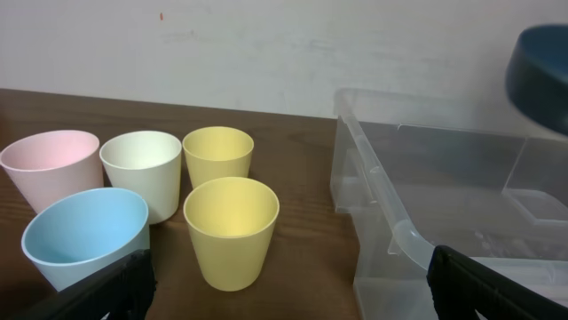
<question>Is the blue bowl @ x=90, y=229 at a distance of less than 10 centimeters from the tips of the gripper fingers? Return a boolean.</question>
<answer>false</answer>
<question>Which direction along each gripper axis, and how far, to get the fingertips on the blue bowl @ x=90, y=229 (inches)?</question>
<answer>In the end effector's own frame, reaching the blue bowl @ x=90, y=229 takes a move of 6.4 inches left, 3.3 inches down and 4.6 inches forward.</answer>
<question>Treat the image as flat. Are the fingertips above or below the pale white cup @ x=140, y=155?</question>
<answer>In the image, the fingertips are below the pale white cup @ x=140, y=155.</answer>
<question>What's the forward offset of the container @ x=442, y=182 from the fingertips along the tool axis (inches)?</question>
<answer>Around 12.1 inches to go.</answer>
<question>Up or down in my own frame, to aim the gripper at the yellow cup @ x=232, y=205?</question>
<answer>To aim directly at the yellow cup @ x=232, y=205, the end effector must shift, in its own frame, down.</answer>
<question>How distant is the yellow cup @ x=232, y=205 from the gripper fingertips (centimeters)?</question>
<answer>About 18.4 centimeters.</answer>
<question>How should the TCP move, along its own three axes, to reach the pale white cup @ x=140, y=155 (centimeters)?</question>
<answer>The gripper should go 16.4 centimeters left, 6.5 centimeters down and 22.3 centimeters forward.</answer>
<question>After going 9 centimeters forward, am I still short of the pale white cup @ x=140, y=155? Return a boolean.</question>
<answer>true</answer>
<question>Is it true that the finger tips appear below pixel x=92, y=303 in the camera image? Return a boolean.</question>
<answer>False.</answer>
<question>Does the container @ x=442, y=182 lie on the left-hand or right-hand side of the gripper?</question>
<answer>Right, I think.</answer>
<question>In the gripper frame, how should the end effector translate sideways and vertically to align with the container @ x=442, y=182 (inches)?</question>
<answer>The alignment correction needed for the container @ x=442, y=182 in the end effector's frame is 9.4 inches right and 5.9 inches down.</answer>
